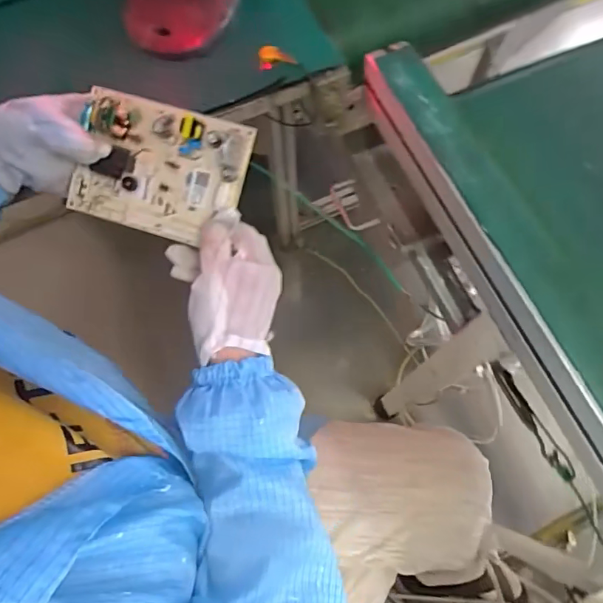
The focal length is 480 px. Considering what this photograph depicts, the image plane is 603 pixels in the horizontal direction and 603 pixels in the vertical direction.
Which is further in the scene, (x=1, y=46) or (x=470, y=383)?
(x=470, y=383)

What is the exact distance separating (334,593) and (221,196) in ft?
0.960

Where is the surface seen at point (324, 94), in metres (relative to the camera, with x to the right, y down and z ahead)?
(0.024, -0.210, 0.485)

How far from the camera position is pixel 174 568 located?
271mm

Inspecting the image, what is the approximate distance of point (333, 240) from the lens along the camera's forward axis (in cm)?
118.5

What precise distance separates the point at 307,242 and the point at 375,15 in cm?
71.3

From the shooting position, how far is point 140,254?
4.643 ft

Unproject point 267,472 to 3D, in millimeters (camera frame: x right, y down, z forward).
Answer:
(-23, 114, 318)

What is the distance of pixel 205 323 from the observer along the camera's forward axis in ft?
1.121

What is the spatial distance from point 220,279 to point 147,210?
0.325 ft

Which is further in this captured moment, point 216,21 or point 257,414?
point 216,21

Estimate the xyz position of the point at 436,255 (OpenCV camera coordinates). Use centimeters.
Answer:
(15.0, -5.1, 53.0)

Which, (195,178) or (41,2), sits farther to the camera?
(41,2)

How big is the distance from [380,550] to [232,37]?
58.1cm

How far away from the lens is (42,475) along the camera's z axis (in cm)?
24.3

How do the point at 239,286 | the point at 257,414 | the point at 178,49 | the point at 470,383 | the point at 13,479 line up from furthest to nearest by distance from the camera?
the point at 470,383 → the point at 178,49 → the point at 239,286 → the point at 257,414 → the point at 13,479

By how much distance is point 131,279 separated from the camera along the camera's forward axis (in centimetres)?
141.6

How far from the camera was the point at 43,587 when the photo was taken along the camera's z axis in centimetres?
17.6

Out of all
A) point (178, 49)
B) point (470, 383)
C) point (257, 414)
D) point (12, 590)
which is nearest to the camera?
point (12, 590)

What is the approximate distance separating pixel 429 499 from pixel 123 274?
1154 mm

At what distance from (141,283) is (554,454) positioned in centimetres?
117.3

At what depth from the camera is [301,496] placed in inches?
12.57

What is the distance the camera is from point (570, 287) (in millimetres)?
368
